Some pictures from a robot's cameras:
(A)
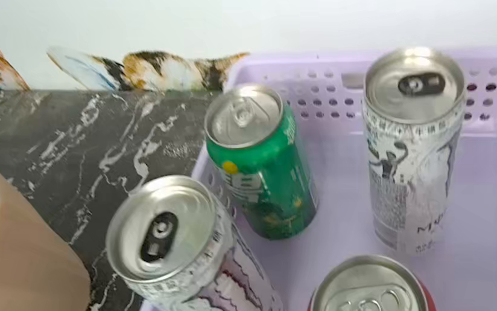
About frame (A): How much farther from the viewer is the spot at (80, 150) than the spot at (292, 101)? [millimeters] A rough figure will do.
129 mm.
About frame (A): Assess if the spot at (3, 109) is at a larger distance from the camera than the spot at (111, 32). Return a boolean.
True
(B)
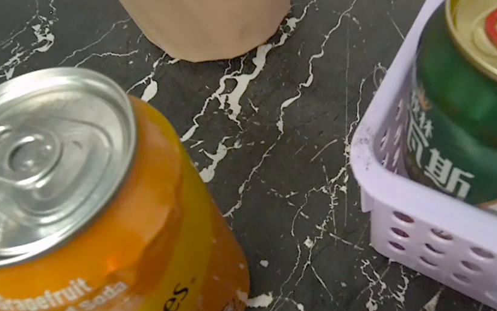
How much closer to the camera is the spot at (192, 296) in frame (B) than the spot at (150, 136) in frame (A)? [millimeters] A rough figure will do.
348 mm.
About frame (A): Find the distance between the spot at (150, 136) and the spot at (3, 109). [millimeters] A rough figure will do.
254 mm.
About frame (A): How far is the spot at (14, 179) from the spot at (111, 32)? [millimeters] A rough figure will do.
193 mm.
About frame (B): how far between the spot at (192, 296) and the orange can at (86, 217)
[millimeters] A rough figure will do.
53 mm.
